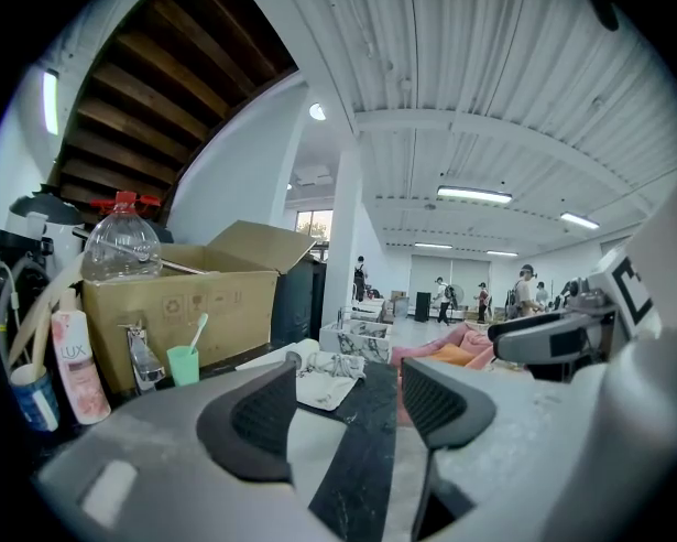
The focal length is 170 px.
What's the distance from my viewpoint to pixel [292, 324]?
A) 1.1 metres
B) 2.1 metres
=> A) 1.1 metres
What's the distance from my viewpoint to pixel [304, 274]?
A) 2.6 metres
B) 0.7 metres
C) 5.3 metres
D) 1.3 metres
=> D) 1.3 metres
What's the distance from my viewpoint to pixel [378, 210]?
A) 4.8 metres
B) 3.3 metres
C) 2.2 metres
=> B) 3.3 metres
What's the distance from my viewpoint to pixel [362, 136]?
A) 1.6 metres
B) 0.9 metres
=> A) 1.6 metres
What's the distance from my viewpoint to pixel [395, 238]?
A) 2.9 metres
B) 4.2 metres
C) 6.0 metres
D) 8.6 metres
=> B) 4.2 metres
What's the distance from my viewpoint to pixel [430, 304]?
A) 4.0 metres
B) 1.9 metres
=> A) 4.0 metres
